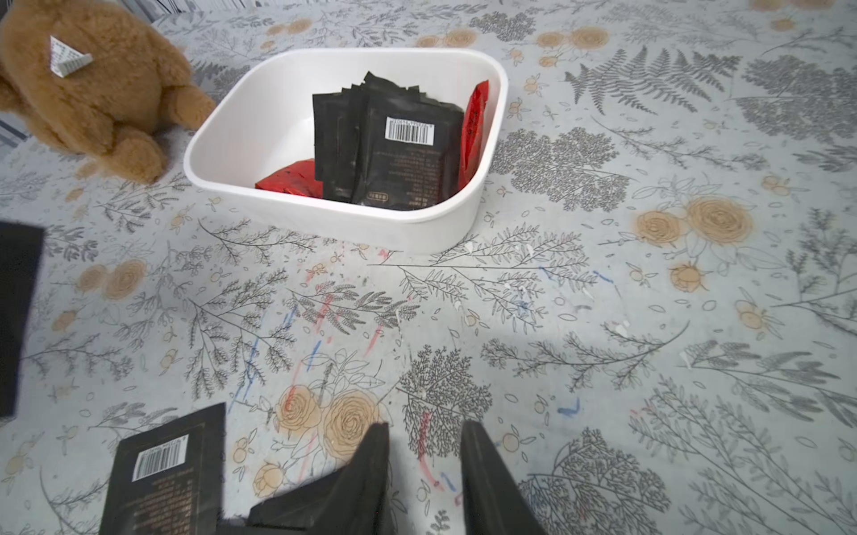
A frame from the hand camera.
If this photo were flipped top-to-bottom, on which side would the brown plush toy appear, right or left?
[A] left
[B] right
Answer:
A
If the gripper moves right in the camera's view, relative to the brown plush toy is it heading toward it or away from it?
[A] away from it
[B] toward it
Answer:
A
